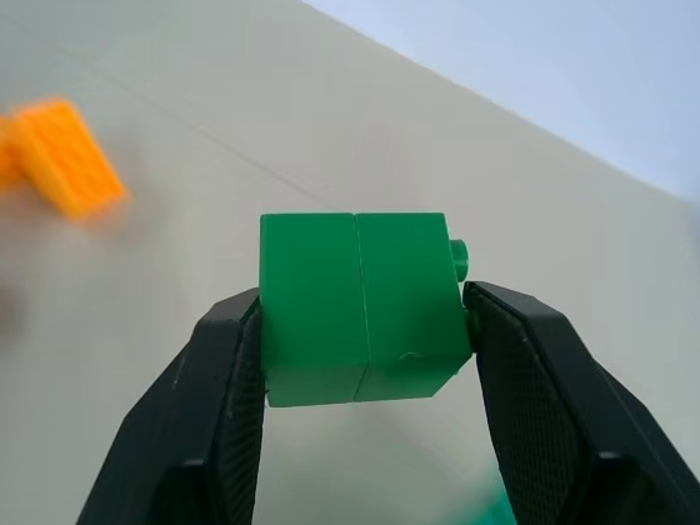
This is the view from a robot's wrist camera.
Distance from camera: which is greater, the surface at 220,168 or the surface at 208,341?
surface at 220,168

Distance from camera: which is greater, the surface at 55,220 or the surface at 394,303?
surface at 55,220

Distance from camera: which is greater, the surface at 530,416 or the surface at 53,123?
surface at 53,123

